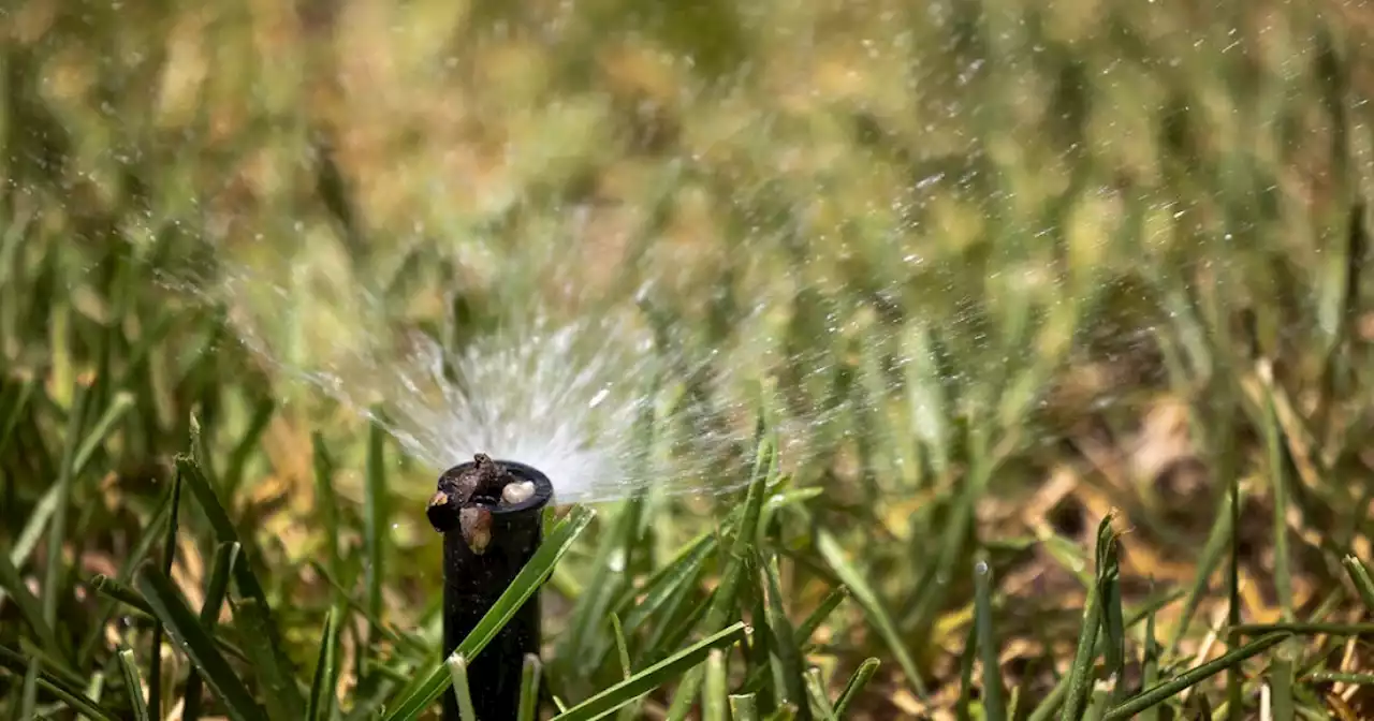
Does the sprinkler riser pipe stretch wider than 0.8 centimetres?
Yes.
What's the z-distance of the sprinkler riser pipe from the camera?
37.4 centimetres.
